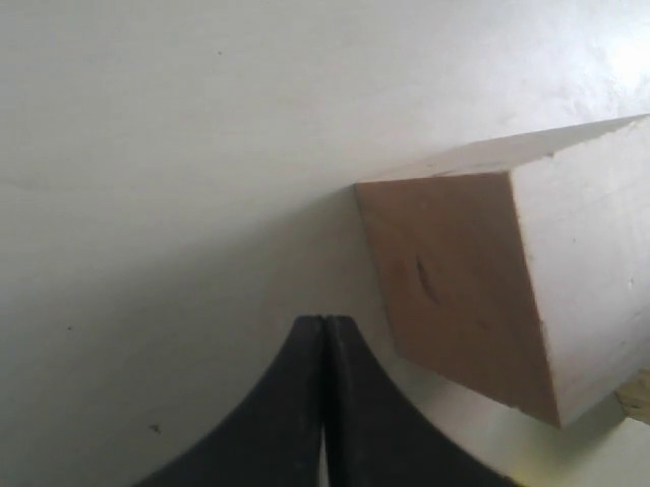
Checking: how far is the point at (62, 374) from my camera right now in centimeters? Roughly is fine.
approx. 16 cm
depth of the point at (465, 53)
I need it in centimeters. Roughly is fine.
approx. 23 cm
Which one is more distant from the lens: the point at (526, 335) or the point at (349, 67)?
the point at (349, 67)
